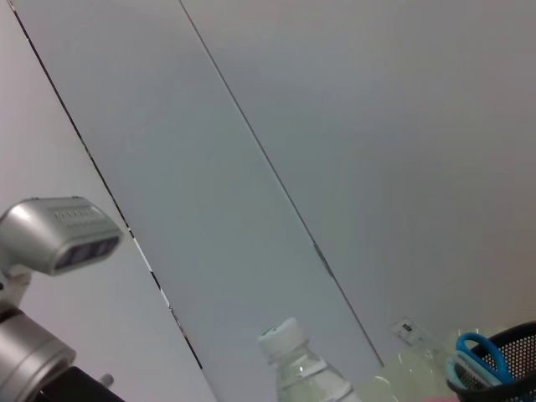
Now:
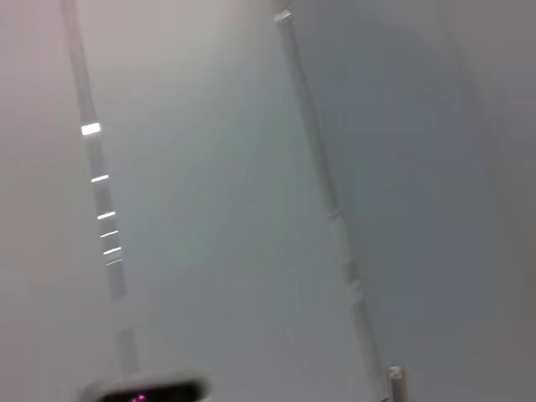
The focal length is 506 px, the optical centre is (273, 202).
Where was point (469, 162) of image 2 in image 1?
[234, 100]
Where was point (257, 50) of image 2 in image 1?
[11, 32]
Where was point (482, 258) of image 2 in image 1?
[260, 182]
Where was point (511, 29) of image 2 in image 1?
out of view
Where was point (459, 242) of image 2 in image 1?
[239, 175]
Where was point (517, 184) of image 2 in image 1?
[274, 108]
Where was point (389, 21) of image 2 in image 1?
out of view
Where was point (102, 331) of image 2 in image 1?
out of view
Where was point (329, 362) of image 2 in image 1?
[144, 335]
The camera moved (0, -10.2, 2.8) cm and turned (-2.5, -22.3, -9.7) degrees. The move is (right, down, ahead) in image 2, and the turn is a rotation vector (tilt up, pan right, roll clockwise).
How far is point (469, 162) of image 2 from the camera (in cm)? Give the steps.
Same point in image 1: (234, 100)
Lens distortion: small
With the camera's turn undone = (234, 100) rotated by (2.5, 22.3, 9.7) degrees = (458, 82)
Disparity in y = 82 − 162 = -80 px
Pixels from centre = 82 − 202 = -120 px
Depth = (focal length × move down − pixels from centre × move ahead) / disparity = (506 × (-10.2) − (-120) × 2.8) / (-80) = (-5161.2 − (-336)) / (-80) = -4825.2 / (-80) = 60.3 cm
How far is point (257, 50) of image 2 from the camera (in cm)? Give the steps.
Same point in image 1: (11, 32)
Lens distortion: small
With the camera's turn undone = (11, 32) rotated by (2.5, 22.3, 9.7) degrees = (255, 3)
Disparity in y = 3 − 50 = -47 px
Pixels from centre = 3 − 202 = -199 px
Depth = (focal length × move down − pixels from centre × move ahead) / disparity = (506 × (-10.2) − (-199) × 2.8) / (-47) = (-5161.2 − (-557.2)) / (-47) = -4604 / (-47) = 98.0 cm
